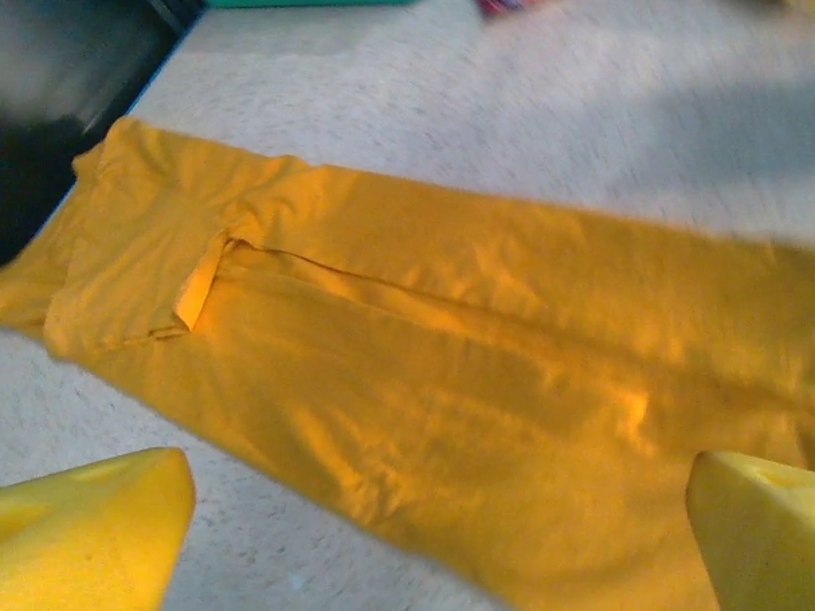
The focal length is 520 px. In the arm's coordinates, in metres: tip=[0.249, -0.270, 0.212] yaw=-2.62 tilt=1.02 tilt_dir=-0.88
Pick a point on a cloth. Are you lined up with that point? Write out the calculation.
Cloth: at (493, 379)
Spot straight below the gripper: (547, 551)
Error right in the image ≈ -0.021 m
Error up in the image ≈ 0.088 m
Image right, in the arm's axes = (cos(yaw), sin(yaw)) = (cos(-2.62), sin(-2.62)) = (-0.867, -0.498)
Image up, in the arm's axes = (-sin(yaw), cos(yaw)) = (0.498, -0.867)
Move = error right × image right + error up × image up = -0.021 × (-0.867, -0.498) + 0.088 × (0.498, -0.867) = (0.062, -0.066) m
New position = tip + move = (0.249, -0.270) + (0.062, -0.066) = (0.311, -0.336) m
Distance to move = √(0.062² + (-0.066)²) = 0.091 m
Lined up (within 0.02 m)? 0.091 ≥ 0.02, so no
